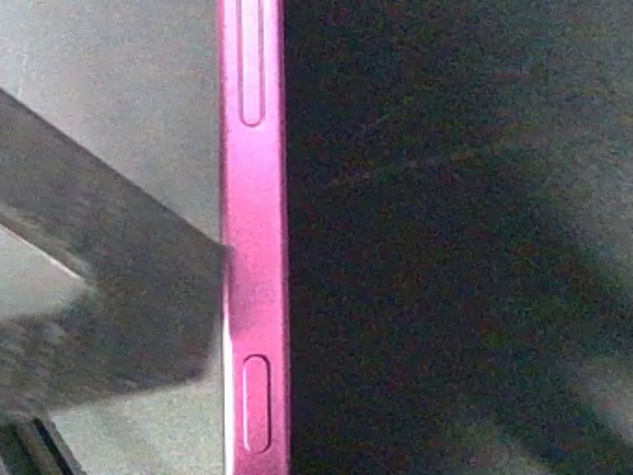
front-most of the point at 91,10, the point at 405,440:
The point at 405,440.
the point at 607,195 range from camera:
105 mm.
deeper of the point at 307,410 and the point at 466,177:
The point at 307,410.
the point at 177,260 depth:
76 mm.
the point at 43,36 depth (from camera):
216 mm.
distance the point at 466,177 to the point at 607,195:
22 mm.
